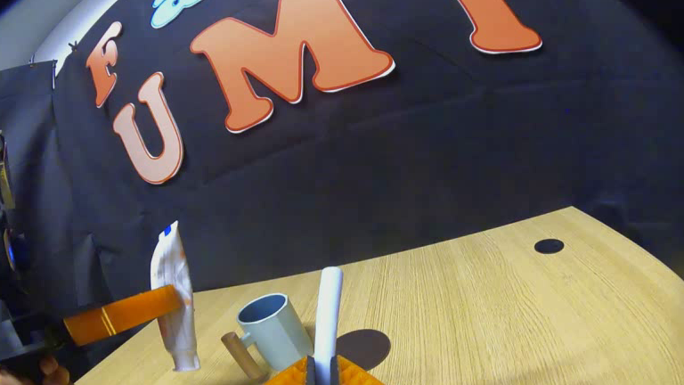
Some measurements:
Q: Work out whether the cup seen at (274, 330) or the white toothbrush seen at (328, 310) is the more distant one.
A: The cup.
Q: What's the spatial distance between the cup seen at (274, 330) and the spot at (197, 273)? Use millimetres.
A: 544 millimetres.
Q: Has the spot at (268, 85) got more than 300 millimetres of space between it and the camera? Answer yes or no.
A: Yes.
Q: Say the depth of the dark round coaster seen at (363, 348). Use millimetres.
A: 284 millimetres.
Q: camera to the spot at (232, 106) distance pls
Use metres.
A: 0.504 metres.
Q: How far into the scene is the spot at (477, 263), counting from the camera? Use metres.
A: 0.395 metres.
